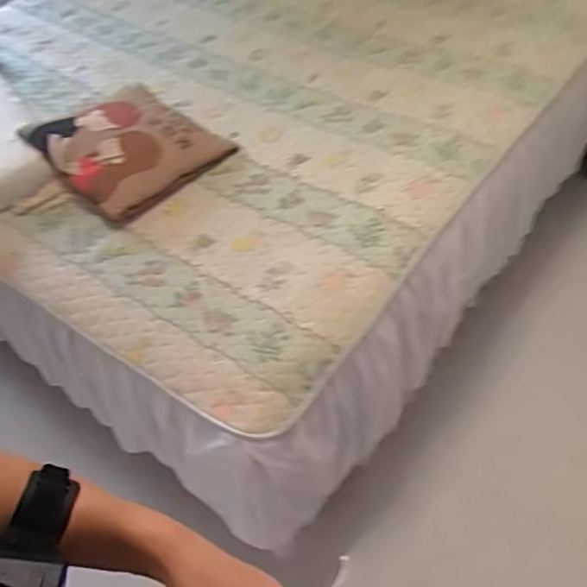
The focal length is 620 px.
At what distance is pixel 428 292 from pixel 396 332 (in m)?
0.115

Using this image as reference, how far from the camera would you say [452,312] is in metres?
1.393

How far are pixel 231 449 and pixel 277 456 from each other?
3.08 inches

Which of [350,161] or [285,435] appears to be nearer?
[285,435]

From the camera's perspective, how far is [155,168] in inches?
51.66

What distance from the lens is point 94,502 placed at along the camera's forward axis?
449mm

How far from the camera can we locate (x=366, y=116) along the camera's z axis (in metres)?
1.545

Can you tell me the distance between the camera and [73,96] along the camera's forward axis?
5.411 feet

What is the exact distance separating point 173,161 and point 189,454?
659 millimetres

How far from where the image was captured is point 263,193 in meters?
1.379

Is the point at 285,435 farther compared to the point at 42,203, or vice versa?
the point at 42,203

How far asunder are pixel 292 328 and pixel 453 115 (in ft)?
2.496

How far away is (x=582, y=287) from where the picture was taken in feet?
5.662

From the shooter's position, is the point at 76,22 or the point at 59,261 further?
the point at 76,22

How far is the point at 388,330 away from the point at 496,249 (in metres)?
0.466

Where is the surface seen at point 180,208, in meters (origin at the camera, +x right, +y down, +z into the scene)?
(-0.245, -0.185, 1.352)

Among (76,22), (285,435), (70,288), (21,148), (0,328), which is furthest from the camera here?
(76,22)

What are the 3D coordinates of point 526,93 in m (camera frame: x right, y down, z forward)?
(0.577, -0.495, 1.538)

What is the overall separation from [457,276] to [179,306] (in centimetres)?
61.4

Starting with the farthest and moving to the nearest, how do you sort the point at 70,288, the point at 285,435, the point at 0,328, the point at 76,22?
the point at 76,22, the point at 0,328, the point at 70,288, the point at 285,435

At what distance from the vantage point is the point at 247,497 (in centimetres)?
110.7

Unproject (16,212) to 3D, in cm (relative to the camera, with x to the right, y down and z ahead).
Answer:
(-61.6, -18.0, 138.2)

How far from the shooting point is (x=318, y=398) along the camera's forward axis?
1069mm
